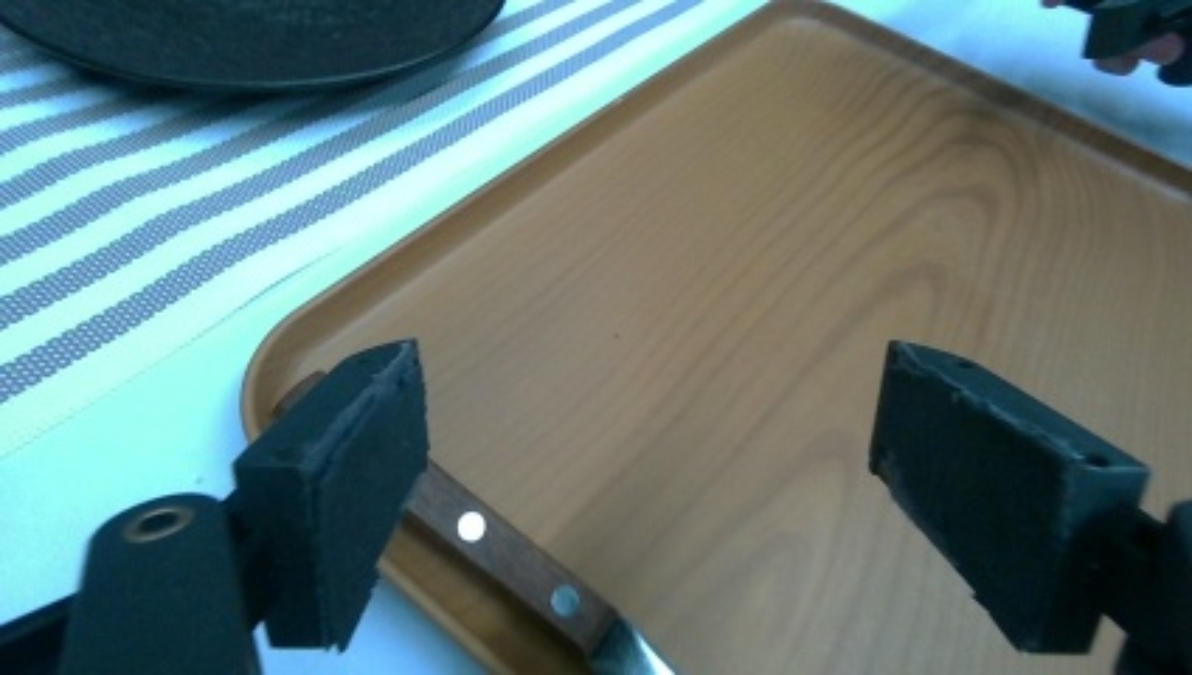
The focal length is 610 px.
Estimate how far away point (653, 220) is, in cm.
23.0
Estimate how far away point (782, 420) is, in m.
0.19
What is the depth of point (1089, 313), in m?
0.24
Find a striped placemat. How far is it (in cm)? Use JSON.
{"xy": [184, 195], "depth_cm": 20.5}
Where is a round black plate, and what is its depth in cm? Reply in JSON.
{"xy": [245, 46], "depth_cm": 24.5}
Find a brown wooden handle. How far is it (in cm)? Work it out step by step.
Location: (552, 592)
Opposite edges: (494, 579), (525, 539)
Span in pixels = √((525 − 494)² + (579 − 539)²) = 51 px
Actual span ≈ 1.1 cm
Distance = focal length × actual span / span in pixels = 610 × 1.1 / 51 = 13.2 cm
